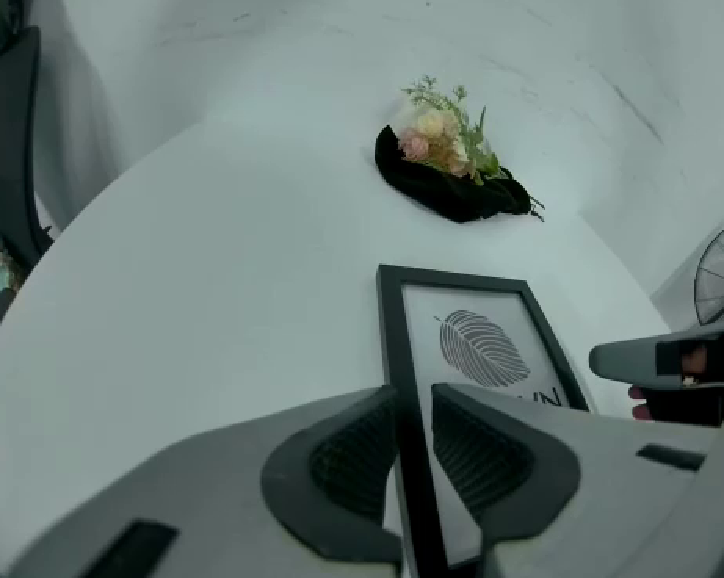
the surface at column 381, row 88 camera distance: 12.4 inches
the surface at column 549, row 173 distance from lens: 15.7 inches
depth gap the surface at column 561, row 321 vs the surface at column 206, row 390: 3.0 inches
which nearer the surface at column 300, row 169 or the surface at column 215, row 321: the surface at column 215, row 321
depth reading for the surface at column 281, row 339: 6.0 inches
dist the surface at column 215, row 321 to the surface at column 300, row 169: 8.5 inches
